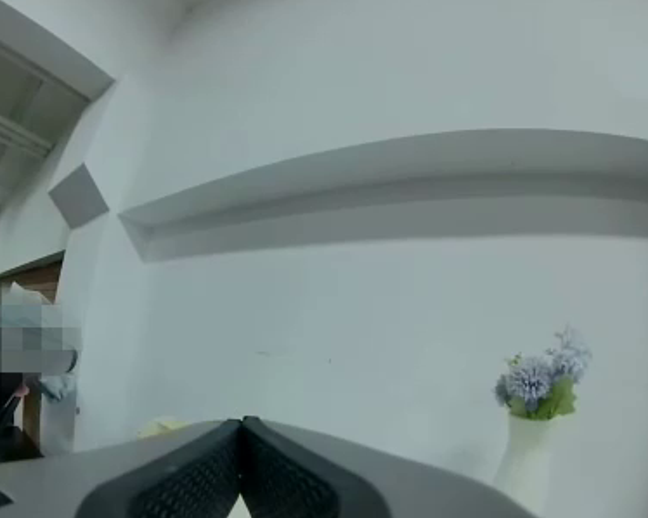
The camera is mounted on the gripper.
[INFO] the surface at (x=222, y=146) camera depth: 68.1 cm
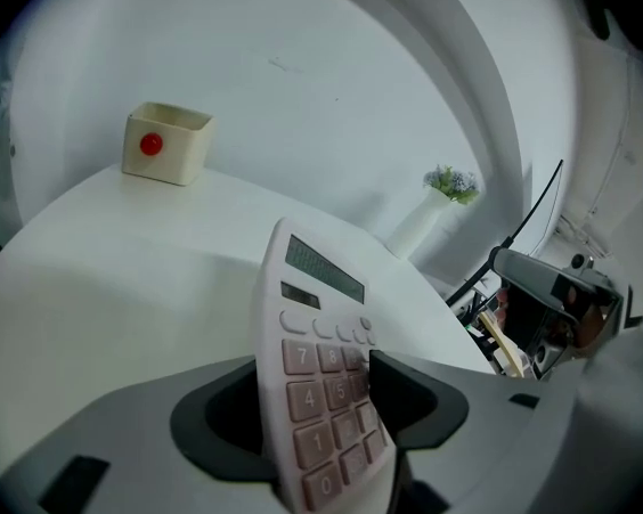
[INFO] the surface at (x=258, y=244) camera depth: 21.0 cm
